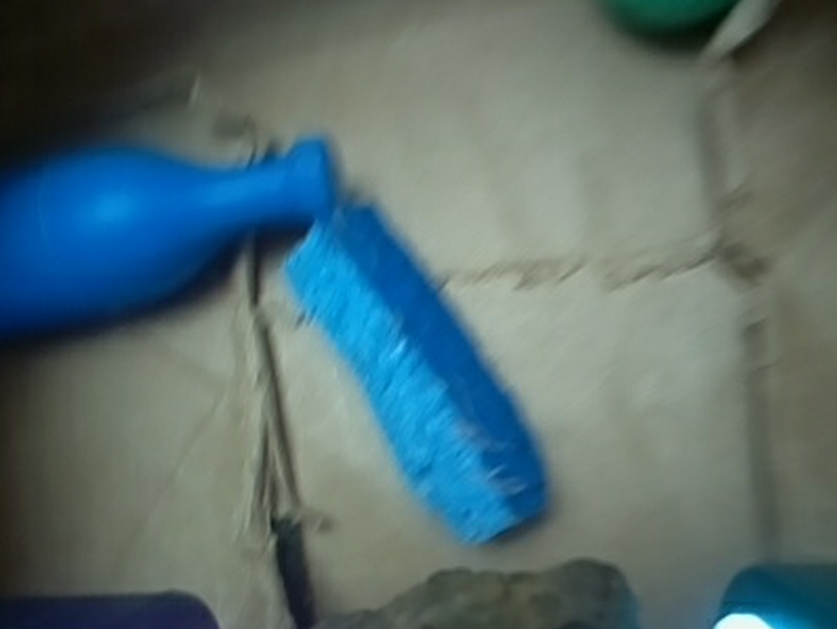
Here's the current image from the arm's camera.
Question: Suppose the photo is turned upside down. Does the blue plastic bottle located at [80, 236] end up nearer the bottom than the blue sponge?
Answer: Yes.

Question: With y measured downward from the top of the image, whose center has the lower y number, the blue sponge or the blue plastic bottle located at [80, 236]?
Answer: The blue plastic bottle.

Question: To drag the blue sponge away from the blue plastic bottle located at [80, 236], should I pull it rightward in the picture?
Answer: Yes.

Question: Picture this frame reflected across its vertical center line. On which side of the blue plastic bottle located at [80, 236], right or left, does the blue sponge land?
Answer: Left.

